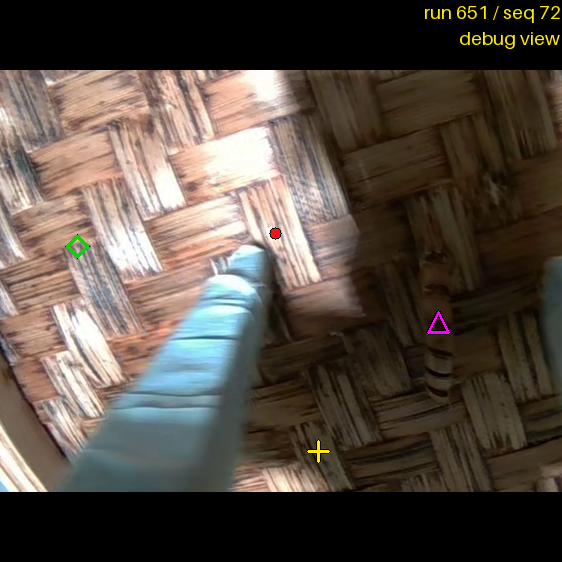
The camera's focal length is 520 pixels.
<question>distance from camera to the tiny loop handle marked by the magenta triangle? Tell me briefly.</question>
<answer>Close to 13.4 cm.</answer>
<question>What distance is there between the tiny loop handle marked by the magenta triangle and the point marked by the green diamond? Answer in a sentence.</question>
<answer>My estimate is 9.7 cm.</answer>
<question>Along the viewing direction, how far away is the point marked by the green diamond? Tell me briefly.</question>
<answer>Roughly 14.6 cm from the viewpoint.</answer>
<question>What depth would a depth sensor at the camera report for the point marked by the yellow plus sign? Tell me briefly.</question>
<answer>Roughly 15.4 cm from the viewpoint.</answer>
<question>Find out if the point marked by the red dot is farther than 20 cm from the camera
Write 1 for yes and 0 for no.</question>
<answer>0</answer>
